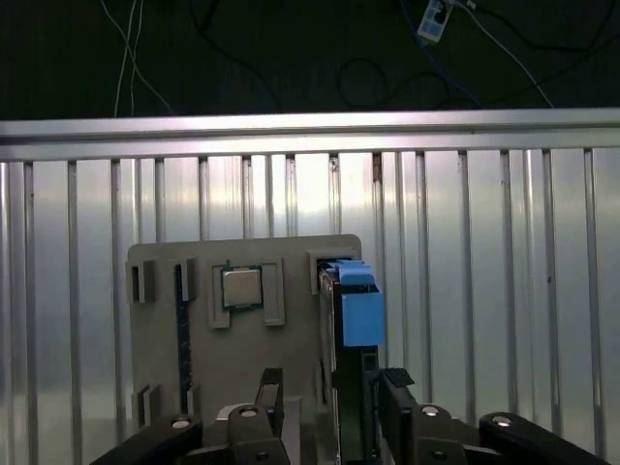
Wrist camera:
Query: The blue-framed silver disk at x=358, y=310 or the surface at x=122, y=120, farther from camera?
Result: The surface at x=122, y=120.
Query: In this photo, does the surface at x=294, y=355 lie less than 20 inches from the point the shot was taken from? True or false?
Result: True.
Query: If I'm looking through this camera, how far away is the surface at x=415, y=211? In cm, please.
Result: Approximately 35.5 centimeters.
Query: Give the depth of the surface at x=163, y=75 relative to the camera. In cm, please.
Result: Approximately 118.6 centimeters.
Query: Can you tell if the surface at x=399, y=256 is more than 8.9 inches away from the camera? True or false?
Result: True.
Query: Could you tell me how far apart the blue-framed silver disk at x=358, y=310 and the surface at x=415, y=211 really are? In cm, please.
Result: Approximately 18.9 centimeters.
